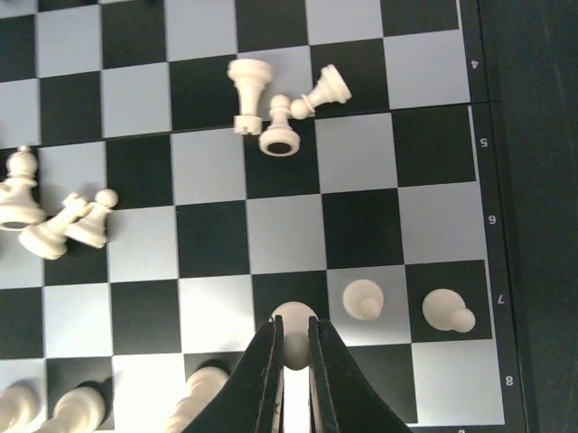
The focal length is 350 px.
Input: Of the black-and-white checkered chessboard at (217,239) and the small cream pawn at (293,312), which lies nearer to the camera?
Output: The small cream pawn
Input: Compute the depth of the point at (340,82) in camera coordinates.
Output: 5.3 inches
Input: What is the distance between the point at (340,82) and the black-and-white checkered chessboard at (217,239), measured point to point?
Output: 3.2 inches
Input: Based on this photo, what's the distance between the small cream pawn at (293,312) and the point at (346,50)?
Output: 4.4 inches
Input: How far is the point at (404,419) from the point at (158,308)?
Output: 4.3 inches
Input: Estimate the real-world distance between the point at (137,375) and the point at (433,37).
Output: 7.5 inches
